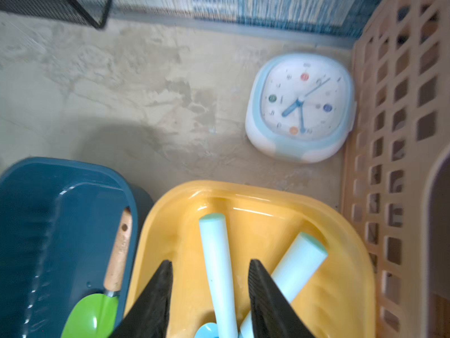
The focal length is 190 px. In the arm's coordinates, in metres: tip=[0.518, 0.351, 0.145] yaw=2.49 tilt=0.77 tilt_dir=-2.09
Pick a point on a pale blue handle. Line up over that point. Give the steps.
Pale blue handle: at (216, 234)
Where the gripper would land: (222, 256)
Gap right in the image ≈ -0.005 m
Gap up in the image ≈ 0.018 m
Image right, in the arm's axes = (cos(yaw), sin(yaw)) = (cos(2.49), sin(2.49)) = (-0.795, 0.606)
Image up, in the arm's axes = (-sin(yaw), cos(yaw)) = (-0.606, -0.795)
Move = gap right × image right + gap up × image up = -0.005 × (-0.795, 0.606) + 0.018 × (-0.606, -0.795) = (-0.007, -0.017) m
New position = tip + move = (0.518, 0.351) + (-0.007, -0.017) = (0.511, 0.334) m
Length of the move = √((-0.007)² + (-0.017)²) = 0.018 m
Already lined up (within 0.02 m)? 0.018 < 0.02, so yes
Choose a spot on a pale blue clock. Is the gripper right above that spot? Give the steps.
Pale blue clock: at (301, 106)
Where the gripper would land: (222, 256)
Gap right in the image ≈ 0.079 m
Gap up in the image ≈ 0.128 m
Image right, in the arm's axes = (cos(yaw), sin(yaw)) = (cos(2.49), sin(2.49)) = (-0.795, 0.606)
Image up, in the arm's axes = (-sin(yaw), cos(yaw)) = (-0.606, -0.795)
Move = gap right × image right + gap up × image up = 0.079 × (-0.795, 0.606) + 0.128 × (-0.606, -0.795) = (-0.140, -0.054) m
New position = tip + move = (0.518, 0.351) + (-0.140, -0.054) = (0.378, 0.297) m
Length of the move = √((-0.140)² + (-0.054)²) = 0.150 m
Lined up (within 0.02 m)? 0.150 ≥ 0.02, so no
